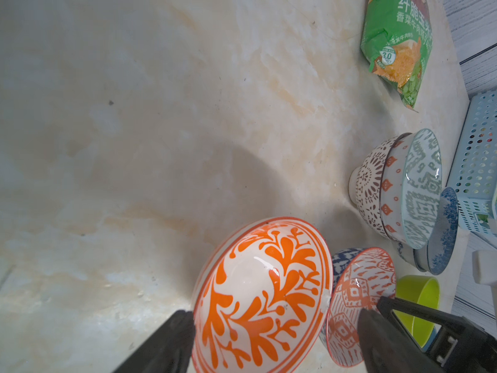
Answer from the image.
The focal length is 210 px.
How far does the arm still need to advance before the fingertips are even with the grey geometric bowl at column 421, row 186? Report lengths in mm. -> 175
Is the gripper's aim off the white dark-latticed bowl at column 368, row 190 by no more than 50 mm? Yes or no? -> No
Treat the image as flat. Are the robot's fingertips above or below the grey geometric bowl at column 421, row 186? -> Below
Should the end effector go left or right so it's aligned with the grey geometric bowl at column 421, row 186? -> right
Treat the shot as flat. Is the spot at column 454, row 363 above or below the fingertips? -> Below
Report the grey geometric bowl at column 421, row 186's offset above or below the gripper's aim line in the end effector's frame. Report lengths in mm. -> down by 23
